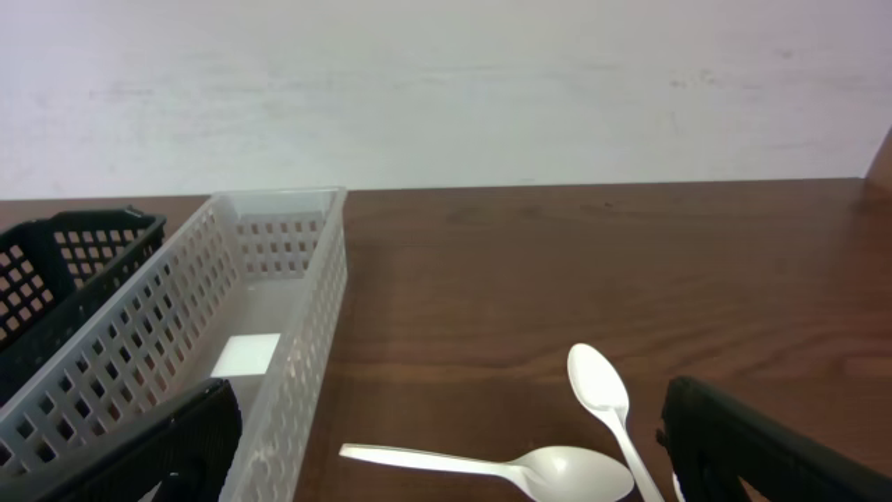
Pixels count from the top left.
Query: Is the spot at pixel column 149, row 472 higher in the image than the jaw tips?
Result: no
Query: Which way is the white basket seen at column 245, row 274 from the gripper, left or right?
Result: left
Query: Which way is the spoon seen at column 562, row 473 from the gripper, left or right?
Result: right
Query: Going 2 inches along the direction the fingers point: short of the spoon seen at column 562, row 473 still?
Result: yes
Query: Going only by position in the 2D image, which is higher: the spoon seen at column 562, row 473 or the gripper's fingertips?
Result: the gripper's fingertips
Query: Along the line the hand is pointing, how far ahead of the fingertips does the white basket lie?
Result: 12.1 inches
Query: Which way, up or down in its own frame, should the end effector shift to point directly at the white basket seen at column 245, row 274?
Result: down
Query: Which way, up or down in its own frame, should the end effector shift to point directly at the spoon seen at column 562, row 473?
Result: down
